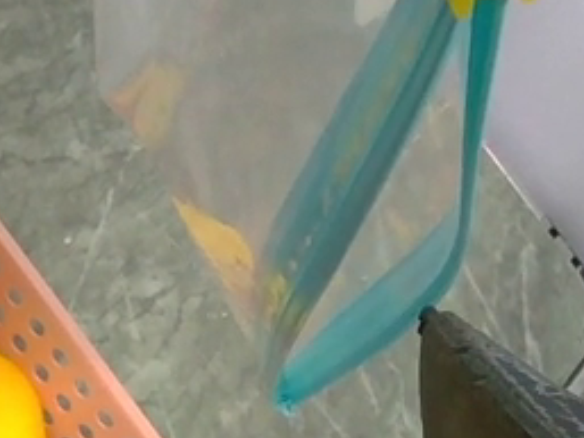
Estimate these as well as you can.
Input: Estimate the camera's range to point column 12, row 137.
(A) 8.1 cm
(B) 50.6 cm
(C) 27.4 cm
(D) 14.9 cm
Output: (B)
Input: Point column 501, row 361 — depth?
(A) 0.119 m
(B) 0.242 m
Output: (A)
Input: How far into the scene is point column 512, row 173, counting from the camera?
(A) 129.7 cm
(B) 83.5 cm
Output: (B)
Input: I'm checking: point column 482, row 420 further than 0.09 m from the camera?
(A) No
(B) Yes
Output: (B)
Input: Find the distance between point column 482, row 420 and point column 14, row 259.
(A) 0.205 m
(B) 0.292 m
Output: (B)
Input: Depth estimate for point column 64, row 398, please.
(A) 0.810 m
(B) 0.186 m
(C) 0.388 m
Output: (C)
